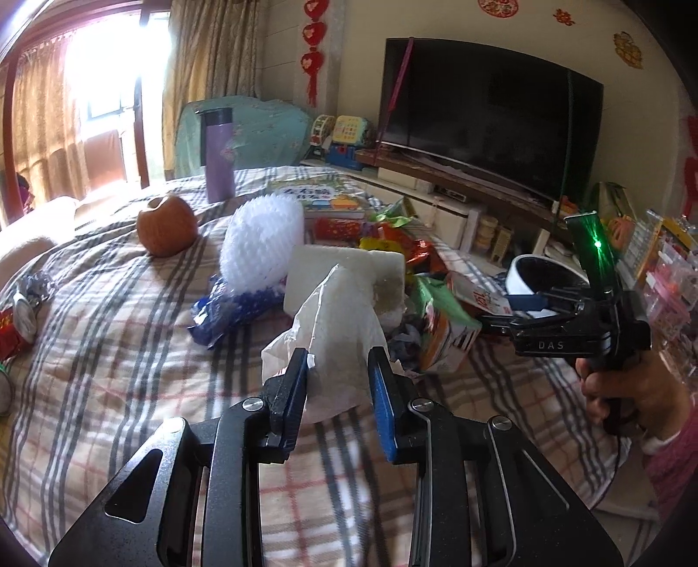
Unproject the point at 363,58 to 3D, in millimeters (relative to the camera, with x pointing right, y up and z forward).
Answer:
(192, 1581, 1356)

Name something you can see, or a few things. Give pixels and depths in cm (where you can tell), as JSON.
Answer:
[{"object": "bin", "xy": [541, 279], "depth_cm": 36.9}, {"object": "bed", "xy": [109, 349], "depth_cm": 18.1}, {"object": "crumpled tissue", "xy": [336, 345]}]

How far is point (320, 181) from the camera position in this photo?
521 millimetres

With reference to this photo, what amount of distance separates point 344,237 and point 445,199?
1.066 m

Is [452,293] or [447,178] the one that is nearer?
[452,293]

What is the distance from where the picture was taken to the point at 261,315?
0.245 metres

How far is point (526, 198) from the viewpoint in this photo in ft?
3.269

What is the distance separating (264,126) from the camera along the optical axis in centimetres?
153.1

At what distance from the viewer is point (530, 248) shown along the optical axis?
113.3 cm

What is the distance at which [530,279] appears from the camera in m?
0.369

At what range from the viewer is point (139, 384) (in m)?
0.168

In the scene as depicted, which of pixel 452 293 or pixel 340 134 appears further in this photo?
pixel 340 134

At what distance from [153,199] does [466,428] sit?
0.417m

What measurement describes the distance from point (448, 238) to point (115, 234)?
4.192ft

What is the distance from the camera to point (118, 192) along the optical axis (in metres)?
2.383

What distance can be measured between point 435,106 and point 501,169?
483 millimetres

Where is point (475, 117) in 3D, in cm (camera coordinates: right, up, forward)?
(69.0, 83.7, 100.9)

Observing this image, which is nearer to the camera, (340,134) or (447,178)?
(447,178)
